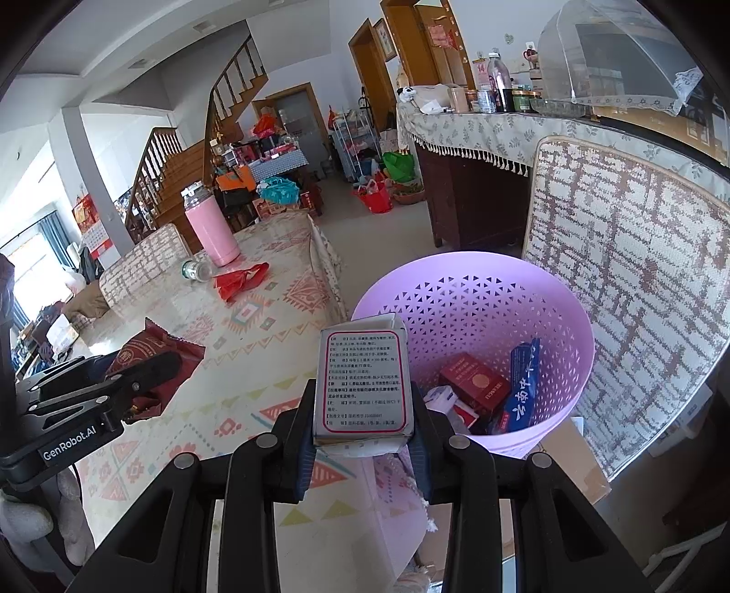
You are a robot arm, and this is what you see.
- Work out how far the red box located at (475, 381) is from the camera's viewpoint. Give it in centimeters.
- 32.6 centimeters
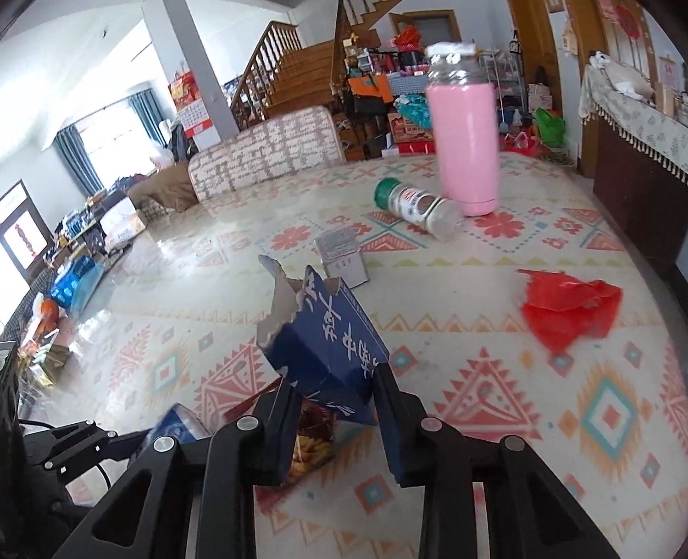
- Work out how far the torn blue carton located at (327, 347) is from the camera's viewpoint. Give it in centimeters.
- 9.1 centimeters
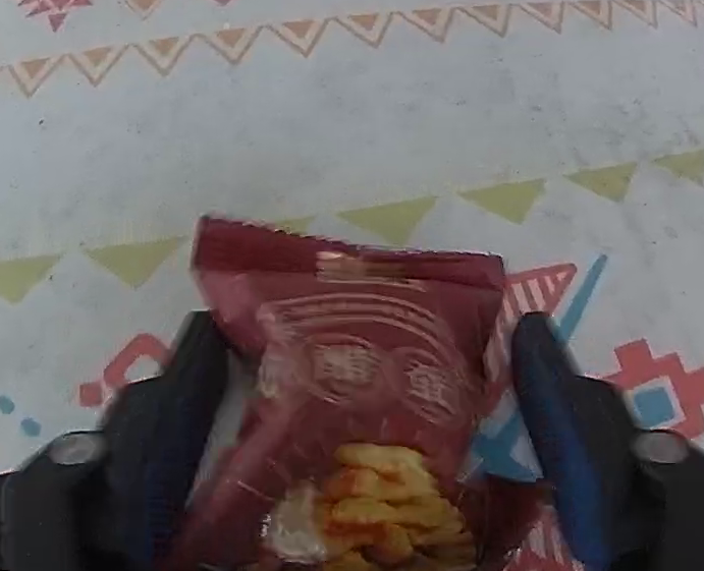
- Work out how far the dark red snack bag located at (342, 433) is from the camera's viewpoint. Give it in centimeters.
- 9.0 centimeters
